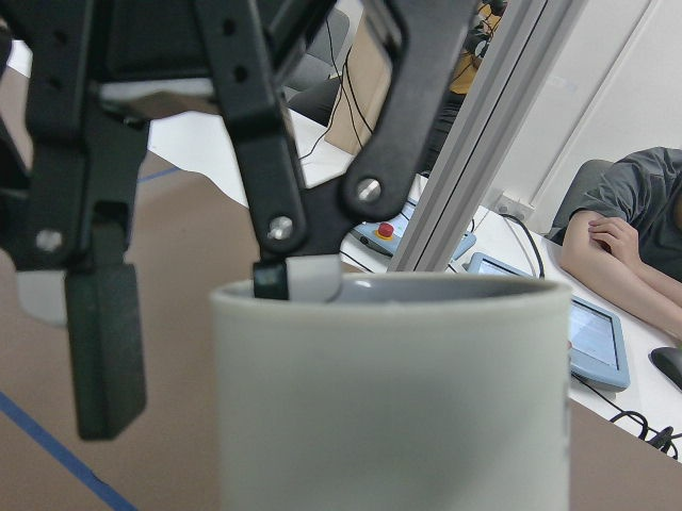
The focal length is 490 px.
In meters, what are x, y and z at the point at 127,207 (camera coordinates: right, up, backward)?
(-0.061, 0.013, -0.139)

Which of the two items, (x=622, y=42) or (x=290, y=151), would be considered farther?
(x=622, y=42)

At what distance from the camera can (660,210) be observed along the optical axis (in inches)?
45.46

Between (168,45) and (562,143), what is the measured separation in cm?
242.8

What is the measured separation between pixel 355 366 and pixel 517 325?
0.03m

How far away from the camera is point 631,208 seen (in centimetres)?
113.1

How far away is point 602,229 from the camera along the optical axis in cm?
108.9

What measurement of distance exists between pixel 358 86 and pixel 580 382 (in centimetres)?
82.4

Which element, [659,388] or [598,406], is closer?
[598,406]

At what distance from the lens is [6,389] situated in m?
0.39

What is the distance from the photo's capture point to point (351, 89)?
3.992 feet

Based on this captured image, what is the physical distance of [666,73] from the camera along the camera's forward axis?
1990 mm

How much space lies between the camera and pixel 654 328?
1.02 m

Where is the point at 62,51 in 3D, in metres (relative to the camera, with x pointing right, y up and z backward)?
(-0.065, 0.047, -0.114)

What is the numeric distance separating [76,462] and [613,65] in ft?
7.70

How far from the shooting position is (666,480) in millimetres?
535

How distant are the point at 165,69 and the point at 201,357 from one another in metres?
0.40

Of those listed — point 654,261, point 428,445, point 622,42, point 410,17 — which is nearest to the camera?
point 428,445

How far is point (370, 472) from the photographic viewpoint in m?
0.09

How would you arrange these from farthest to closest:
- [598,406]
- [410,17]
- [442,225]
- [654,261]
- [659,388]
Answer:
[654,261], [659,388], [598,406], [442,225], [410,17]

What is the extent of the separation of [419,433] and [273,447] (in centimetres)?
2.7

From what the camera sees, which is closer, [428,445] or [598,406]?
[428,445]

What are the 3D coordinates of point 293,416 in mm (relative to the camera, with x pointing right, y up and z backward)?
(-9, -29, -88)
